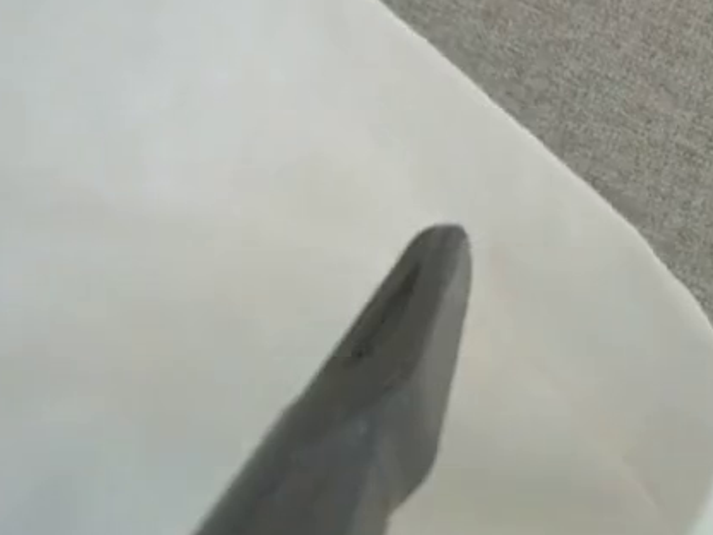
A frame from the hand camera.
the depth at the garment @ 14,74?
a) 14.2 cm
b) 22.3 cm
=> a
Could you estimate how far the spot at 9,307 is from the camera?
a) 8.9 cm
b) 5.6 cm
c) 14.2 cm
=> c
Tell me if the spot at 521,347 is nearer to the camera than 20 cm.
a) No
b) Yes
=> b
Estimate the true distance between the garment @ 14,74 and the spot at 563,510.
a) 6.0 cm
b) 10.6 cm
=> b
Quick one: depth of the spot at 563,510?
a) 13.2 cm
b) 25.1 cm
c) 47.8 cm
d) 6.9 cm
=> a
